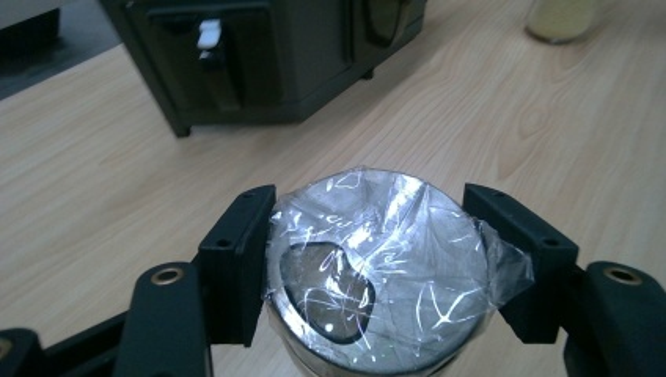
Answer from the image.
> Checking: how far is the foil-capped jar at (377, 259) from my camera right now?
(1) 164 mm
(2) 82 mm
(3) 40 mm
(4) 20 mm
2
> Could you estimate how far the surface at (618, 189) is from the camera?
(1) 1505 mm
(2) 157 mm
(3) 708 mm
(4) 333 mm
4
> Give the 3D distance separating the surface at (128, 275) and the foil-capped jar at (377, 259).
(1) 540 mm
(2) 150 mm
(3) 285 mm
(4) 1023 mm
3
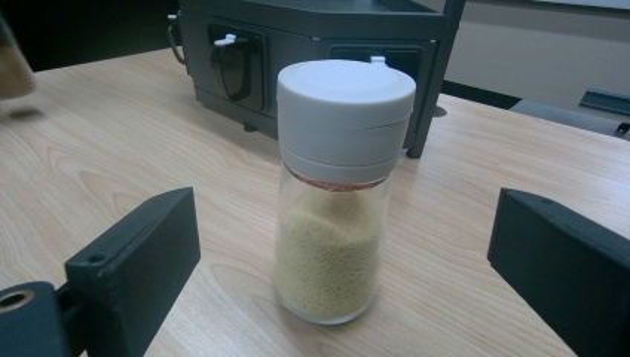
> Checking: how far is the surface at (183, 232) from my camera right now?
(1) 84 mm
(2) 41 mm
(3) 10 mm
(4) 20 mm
1
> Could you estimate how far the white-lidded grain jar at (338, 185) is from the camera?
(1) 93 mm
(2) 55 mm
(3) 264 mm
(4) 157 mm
4
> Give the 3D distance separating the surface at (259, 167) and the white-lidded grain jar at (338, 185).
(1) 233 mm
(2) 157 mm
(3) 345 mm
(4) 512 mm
1
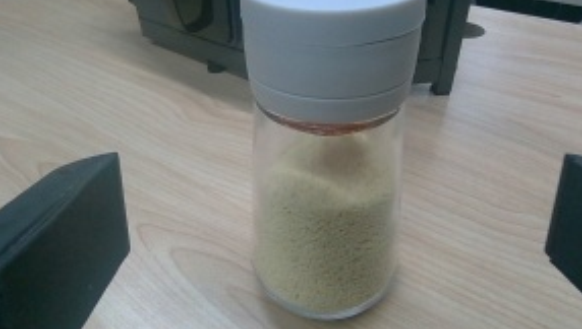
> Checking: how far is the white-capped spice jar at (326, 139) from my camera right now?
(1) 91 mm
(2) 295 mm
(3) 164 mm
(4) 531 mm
3
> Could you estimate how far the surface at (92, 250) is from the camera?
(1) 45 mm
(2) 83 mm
2
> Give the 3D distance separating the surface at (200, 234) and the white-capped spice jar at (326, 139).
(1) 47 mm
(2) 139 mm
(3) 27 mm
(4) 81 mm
2
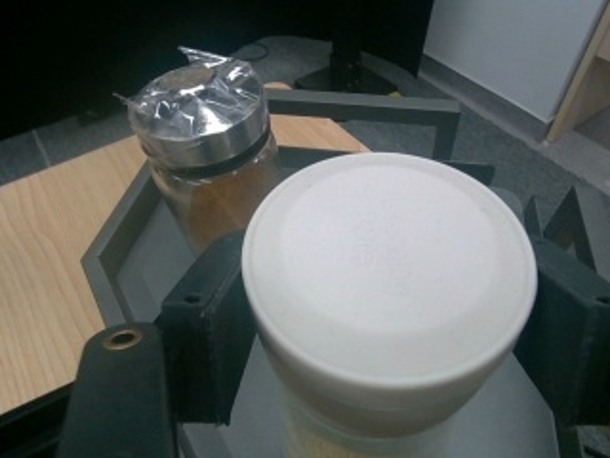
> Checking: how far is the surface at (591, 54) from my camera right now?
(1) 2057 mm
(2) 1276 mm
2
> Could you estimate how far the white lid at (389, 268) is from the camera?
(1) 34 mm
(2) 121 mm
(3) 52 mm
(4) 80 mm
4
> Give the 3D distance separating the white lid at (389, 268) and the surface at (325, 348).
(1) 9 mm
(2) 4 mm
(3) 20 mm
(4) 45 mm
3
